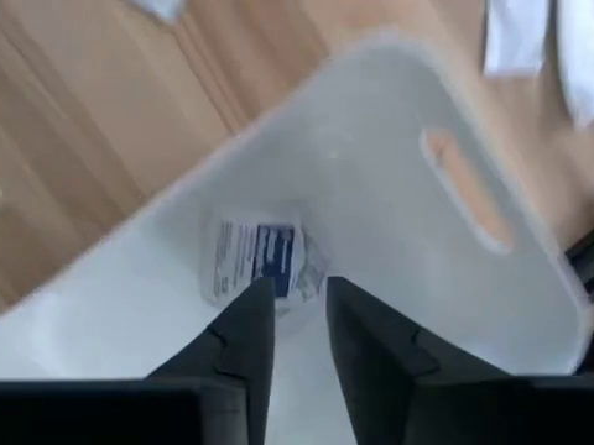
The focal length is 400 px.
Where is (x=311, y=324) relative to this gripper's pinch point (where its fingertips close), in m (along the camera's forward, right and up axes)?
(0.098, 0.005, -0.034)

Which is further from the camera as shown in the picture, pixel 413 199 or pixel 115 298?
pixel 413 199

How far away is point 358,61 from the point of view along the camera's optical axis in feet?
0.678

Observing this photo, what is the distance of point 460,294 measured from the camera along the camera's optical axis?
0.751 ft

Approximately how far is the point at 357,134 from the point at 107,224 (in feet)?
0.437

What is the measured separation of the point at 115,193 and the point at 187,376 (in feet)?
0.501

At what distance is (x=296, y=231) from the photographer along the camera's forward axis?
0.203 m

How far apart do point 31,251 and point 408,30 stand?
21.8 centimetres

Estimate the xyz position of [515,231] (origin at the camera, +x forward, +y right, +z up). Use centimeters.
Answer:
(23.8, 12.4, -0.5)

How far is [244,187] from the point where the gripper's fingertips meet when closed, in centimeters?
9.8

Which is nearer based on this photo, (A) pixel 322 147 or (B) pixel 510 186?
(A) pixel 322 147

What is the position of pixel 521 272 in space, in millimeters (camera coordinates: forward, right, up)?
(238, 128, -29)

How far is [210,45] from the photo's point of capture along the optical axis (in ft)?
0.622

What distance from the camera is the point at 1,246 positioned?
177mm

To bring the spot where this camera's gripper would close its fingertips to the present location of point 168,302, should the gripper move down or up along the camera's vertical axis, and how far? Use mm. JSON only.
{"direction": "down", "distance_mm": 20}

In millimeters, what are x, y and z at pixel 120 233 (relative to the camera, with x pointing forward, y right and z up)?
(186, -85, -5)

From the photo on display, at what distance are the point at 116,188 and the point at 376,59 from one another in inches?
5.73

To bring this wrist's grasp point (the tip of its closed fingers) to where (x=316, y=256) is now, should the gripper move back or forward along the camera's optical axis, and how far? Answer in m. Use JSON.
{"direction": "forward", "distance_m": 0.097}

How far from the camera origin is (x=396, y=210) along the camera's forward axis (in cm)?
21.7

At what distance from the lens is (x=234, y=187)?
19.5 centimetres

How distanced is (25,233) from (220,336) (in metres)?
0.159

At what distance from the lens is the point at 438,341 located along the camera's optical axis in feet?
0.231

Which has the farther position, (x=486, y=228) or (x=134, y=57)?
(x=486, y=228)

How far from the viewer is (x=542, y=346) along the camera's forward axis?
241 millimetres

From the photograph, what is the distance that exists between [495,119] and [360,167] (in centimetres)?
8.3
